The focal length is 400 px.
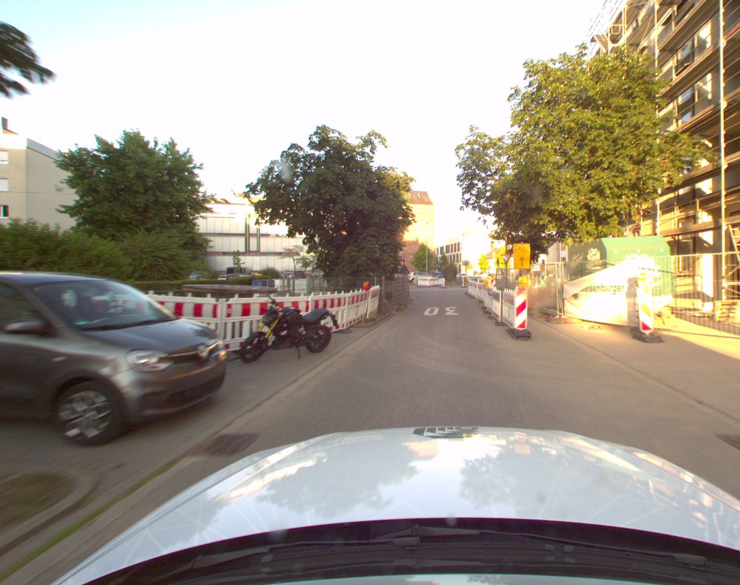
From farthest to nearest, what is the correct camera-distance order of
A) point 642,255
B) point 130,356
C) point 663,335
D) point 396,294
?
point 396,294, point 642,255, point 663,335, point 130,356

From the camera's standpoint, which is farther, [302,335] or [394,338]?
[394,338]

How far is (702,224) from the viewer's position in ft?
41.0

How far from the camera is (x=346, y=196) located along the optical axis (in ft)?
54.0

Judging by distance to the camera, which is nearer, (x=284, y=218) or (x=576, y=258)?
(x=576, y=258)

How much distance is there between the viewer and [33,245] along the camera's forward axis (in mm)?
12817

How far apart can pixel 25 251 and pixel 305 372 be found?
389 inches

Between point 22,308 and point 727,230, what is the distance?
20257 millimetres

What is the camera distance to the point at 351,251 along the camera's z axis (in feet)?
51.8

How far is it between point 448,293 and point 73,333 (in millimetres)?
28006

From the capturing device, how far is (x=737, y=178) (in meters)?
13.6

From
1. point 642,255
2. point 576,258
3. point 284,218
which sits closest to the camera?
point 642,255

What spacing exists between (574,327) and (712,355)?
14.8ft

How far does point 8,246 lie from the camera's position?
40.4ft

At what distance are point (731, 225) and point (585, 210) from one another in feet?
15.0

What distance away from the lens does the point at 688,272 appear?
49.0 ft

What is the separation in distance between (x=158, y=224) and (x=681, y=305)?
105 ft

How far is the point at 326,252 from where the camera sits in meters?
18.6

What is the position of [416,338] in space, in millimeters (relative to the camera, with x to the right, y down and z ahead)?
(1258, 1140, 9932)

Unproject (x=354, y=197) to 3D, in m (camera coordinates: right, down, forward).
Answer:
(-0.47, -3.67, 15.78)

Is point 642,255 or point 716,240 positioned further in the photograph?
point 716,240

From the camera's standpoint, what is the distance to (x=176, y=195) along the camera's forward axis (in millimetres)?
29317

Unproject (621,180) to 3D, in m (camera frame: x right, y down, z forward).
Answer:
(8.47, -3.69, 11.94)
